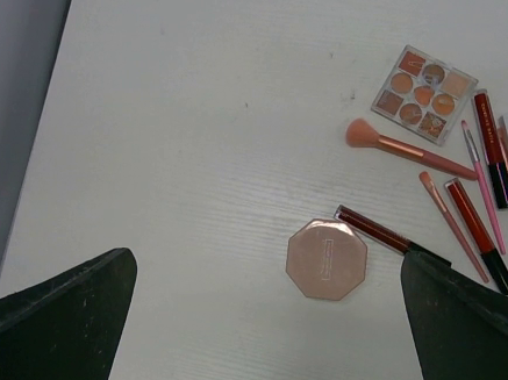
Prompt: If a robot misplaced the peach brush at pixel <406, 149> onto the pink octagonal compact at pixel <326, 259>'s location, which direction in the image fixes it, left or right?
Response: right

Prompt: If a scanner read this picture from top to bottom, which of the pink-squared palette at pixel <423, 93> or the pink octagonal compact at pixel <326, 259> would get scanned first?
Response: the pink-squared palette

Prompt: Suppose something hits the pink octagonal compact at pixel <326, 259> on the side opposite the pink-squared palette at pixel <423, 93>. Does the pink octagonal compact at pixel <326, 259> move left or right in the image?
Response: right

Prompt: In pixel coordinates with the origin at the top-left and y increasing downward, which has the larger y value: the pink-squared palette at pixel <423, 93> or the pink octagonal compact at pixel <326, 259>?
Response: the pink octagonal compact

